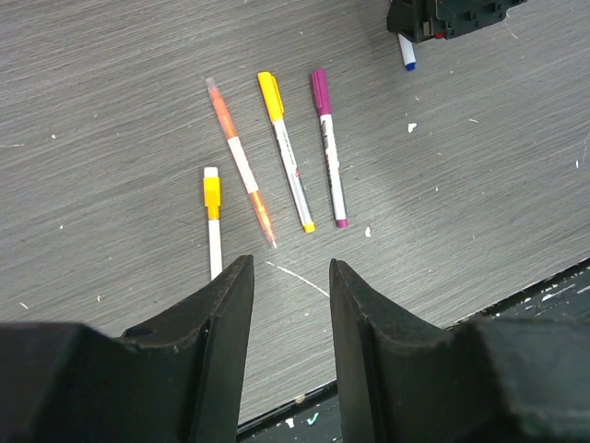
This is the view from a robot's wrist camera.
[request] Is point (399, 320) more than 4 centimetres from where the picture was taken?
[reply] yes
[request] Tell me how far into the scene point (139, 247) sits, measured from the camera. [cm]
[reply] roughly 30.0 centimetres
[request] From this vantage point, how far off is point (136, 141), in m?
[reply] roughly 0.297 metres
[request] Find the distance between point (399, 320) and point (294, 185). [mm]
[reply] roughly 236 millimetres
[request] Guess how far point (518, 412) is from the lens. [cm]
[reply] roughly 3.1 centimetres
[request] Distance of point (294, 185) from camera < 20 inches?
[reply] yes
